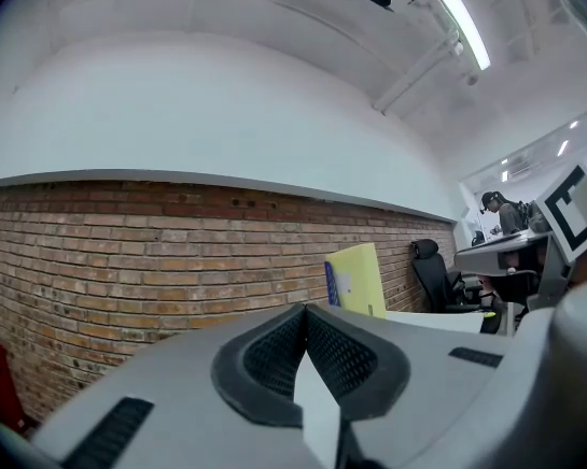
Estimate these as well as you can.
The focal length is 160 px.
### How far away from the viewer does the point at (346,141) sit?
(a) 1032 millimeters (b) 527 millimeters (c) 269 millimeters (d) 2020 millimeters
(a) 1032 millimeters

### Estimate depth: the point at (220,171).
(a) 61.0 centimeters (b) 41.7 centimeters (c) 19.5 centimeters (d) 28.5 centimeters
(a) 61.0 centimeters

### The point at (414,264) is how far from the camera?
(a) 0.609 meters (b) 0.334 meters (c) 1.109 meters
(c) 1.109 meters

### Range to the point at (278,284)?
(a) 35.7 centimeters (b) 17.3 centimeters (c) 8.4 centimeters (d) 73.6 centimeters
(d) 73.6 centimeters

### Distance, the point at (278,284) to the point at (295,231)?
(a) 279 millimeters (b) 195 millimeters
(a) 279 millimeters

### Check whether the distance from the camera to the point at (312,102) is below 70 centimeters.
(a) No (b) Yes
(a) No

